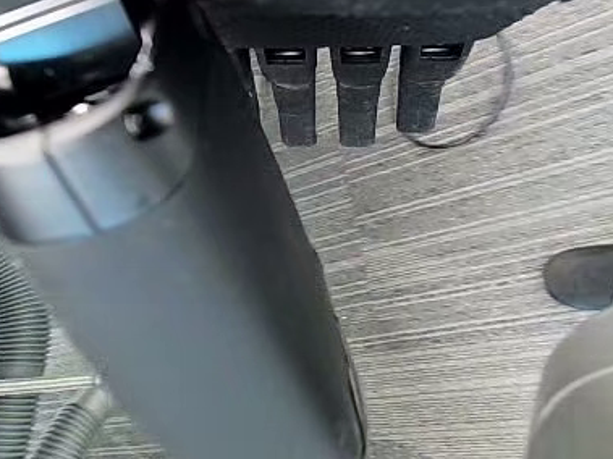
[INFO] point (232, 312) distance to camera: 64 millimetres
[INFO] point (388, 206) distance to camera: 701 millimetres
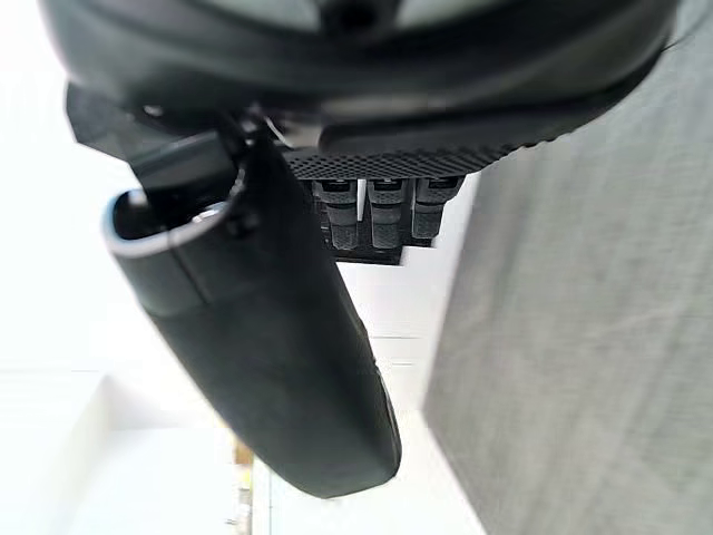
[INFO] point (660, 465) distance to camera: 705 millimetres
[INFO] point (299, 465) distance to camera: 69 millimetres
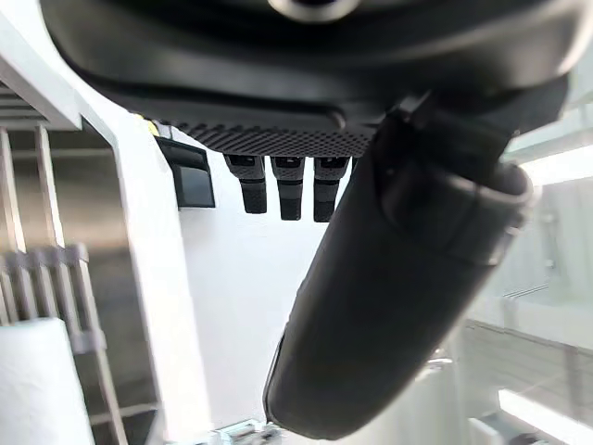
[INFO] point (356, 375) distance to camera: 68 millimetres
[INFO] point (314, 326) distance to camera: 68 millimetres
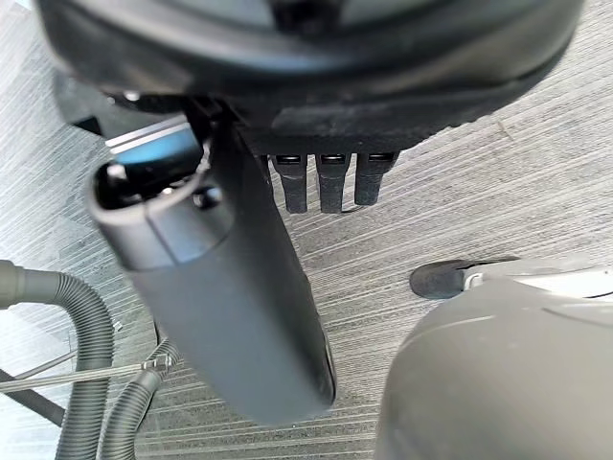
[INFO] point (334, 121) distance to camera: 61 millimetres
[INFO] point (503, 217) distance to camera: 555 millimetres
